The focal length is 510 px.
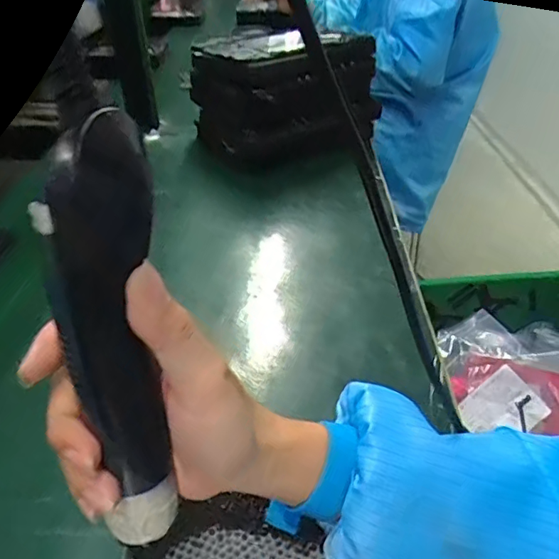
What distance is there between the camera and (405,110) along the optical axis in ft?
3.05

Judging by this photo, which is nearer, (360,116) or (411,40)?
(360,116)

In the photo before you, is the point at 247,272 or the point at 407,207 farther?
the point at 407,207

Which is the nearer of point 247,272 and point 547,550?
point 547,550

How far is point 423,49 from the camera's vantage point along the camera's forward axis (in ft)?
2.59

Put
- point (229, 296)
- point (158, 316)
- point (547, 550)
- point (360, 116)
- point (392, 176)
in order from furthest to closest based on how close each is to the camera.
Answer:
1. point (392, 176)
2. point (360, 116)
3. point (229, 296)
4. point (547, 550)
5. point (158, 316)

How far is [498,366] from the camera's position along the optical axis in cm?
66.8

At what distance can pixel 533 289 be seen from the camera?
708 millimetres

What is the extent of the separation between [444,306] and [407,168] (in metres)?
0.43

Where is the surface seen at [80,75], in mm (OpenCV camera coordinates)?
(-288, -294, 736)

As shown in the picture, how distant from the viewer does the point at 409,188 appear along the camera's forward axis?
42.98 inches

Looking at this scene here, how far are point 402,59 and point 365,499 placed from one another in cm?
76.6

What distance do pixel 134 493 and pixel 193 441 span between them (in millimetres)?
37

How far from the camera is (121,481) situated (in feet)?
0.72

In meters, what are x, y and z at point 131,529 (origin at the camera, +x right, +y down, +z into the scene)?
(-0.066, 0.113, 0.230)

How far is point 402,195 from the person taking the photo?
1092mm

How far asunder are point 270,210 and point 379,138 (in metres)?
0.48

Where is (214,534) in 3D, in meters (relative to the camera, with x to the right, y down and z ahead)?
(-0.038, 0.150, 0.300)

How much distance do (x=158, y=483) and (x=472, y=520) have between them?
145 mm

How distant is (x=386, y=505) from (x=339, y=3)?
109.5cm

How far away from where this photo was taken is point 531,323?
0.73 meters

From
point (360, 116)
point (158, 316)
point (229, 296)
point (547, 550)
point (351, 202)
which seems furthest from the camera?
point (360, 116)

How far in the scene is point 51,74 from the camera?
735mm
